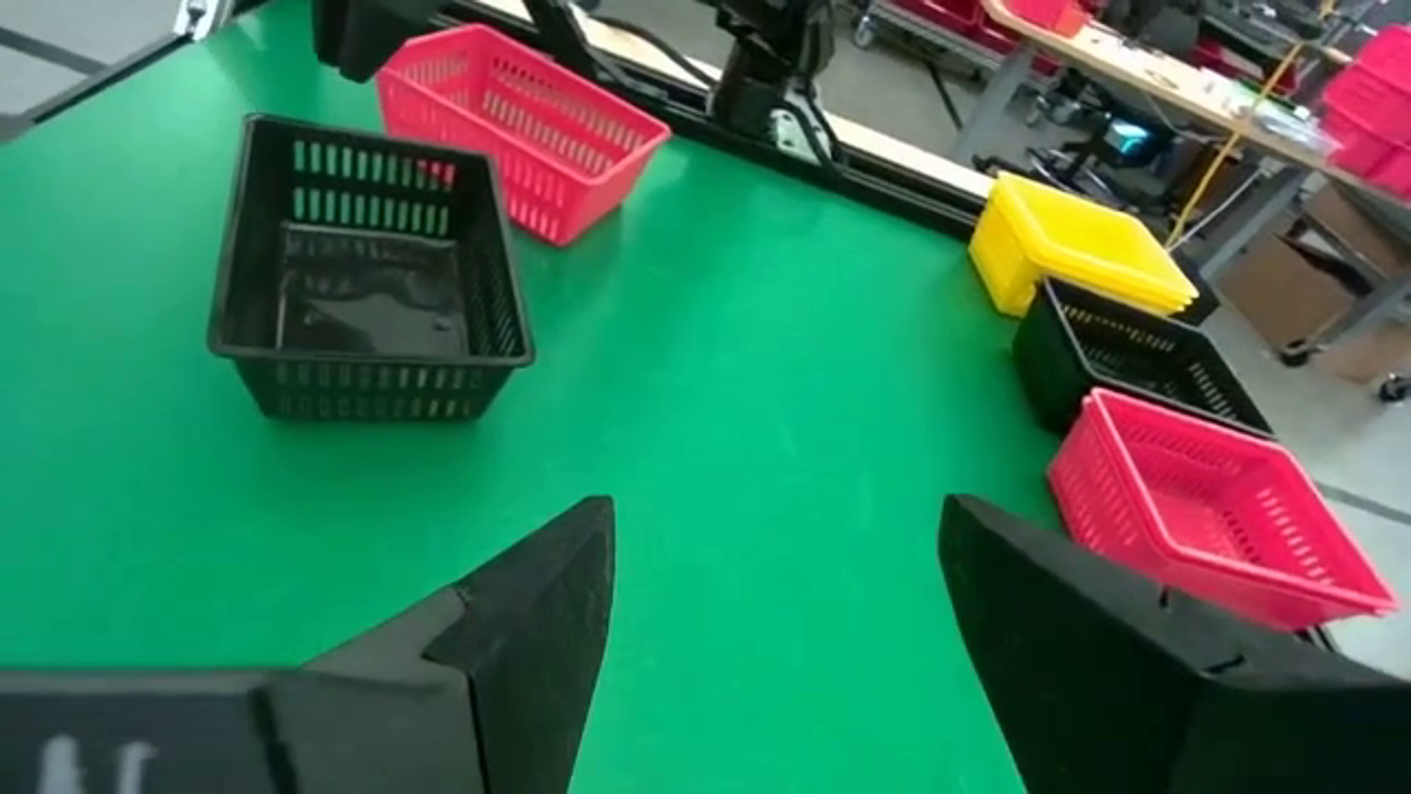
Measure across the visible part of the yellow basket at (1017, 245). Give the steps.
Actual size ≈ 16.4 cm
Opposite edges: (976, 233), (1187, 303)
Size in the image = √((1187 − 976)² + (303 − 233)²) = 222 px
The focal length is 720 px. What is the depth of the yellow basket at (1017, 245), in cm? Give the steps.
Depth = focal length × actual size / size in the image = 720 × 16.4 / 222 = 53.2 cm
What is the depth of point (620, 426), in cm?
34.2
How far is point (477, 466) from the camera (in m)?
0.299
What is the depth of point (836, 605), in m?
0.317
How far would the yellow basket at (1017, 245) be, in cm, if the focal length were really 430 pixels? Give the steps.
Depth = focal length × actual size / size in the image = 430 × 16.4 / 222 = 31.8 cm
